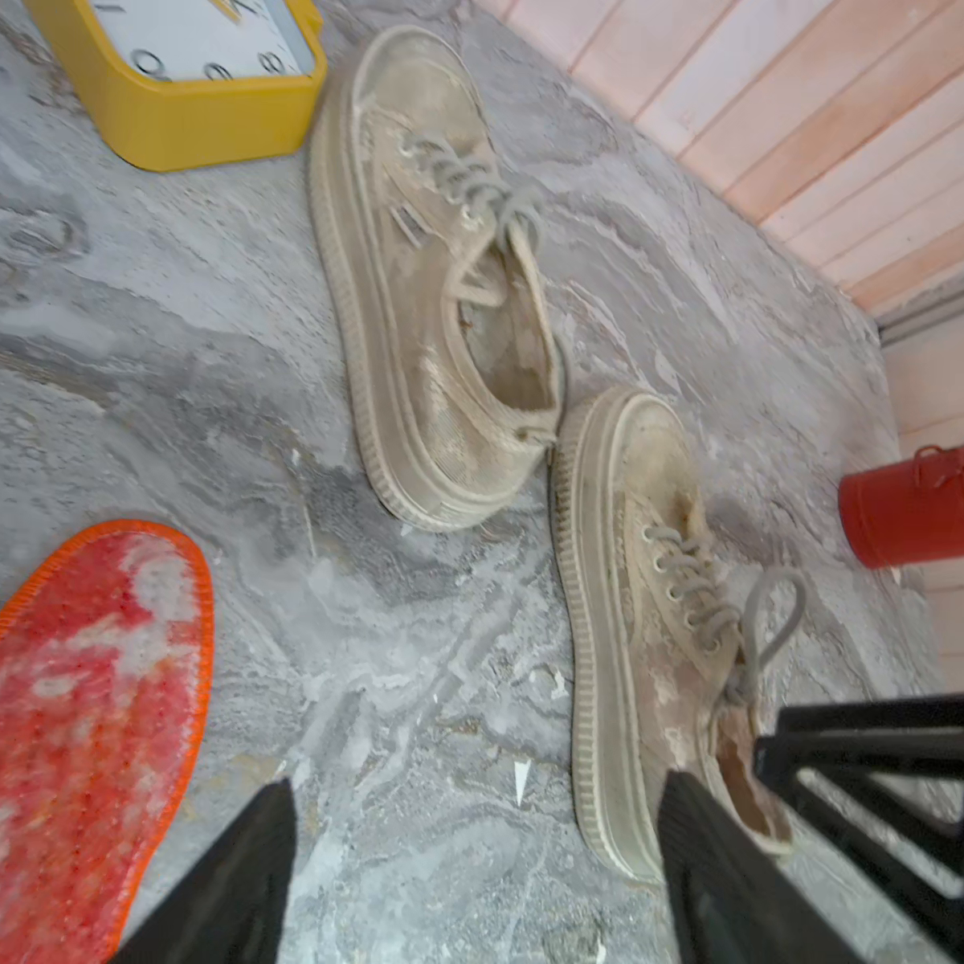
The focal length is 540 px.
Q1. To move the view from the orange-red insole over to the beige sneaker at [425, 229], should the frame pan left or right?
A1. right

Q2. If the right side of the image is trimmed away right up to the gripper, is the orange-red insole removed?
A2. no

